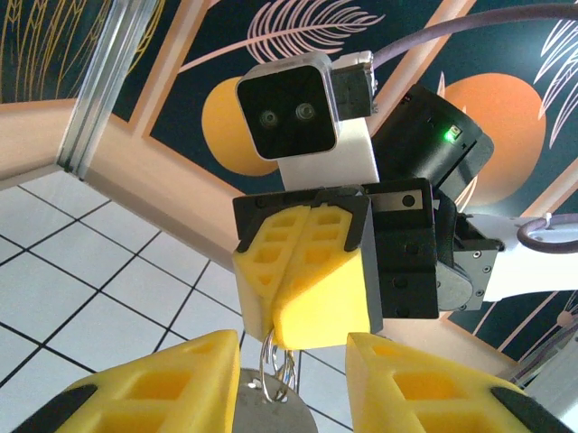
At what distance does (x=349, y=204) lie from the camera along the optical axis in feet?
0.498

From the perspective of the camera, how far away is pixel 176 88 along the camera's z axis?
24.62 inches

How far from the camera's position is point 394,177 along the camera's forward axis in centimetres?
23.5

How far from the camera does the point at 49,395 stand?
0.326 m

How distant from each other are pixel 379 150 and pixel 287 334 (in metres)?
0.167

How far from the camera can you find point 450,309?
257mm

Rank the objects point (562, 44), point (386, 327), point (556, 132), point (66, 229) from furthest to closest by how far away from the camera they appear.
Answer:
point (386, 327) > point (556, 132) > point (562, 44) > point (66, 229)

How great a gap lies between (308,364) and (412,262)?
442 mm

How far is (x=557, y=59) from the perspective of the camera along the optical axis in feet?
1.834

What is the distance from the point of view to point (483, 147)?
0.776ft

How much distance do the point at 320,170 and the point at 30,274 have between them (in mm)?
402

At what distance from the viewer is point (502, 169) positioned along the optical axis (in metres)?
0.630

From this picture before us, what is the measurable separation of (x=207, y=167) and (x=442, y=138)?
516mm

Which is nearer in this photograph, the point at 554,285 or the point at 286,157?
the point at 286,157

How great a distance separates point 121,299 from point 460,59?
2.039ft

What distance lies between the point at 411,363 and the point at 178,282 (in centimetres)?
51.6

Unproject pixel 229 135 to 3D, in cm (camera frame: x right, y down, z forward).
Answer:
(-10.4, -15.0, 64.9)

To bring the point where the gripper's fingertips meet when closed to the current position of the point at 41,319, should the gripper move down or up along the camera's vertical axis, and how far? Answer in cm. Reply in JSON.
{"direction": "down", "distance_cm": 7.4}

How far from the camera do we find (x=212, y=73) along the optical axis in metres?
0.611

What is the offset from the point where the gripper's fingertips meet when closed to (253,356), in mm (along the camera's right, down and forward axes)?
(-50, 164, 416)

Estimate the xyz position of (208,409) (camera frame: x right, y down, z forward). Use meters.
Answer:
(-0.014, 0.033, 0.062)

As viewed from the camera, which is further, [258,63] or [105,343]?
[258,63]

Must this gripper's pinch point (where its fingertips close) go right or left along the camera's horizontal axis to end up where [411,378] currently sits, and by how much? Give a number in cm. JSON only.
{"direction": "right", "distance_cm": 2.4}

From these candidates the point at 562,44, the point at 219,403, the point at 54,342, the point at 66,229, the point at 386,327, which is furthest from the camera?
the point at 386,327

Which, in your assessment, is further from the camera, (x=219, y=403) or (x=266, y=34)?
(x=266, y=34)

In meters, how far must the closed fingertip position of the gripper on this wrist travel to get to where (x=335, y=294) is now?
0.030

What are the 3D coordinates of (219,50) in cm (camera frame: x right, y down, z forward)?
(-11.5, -28.3, 59.7)
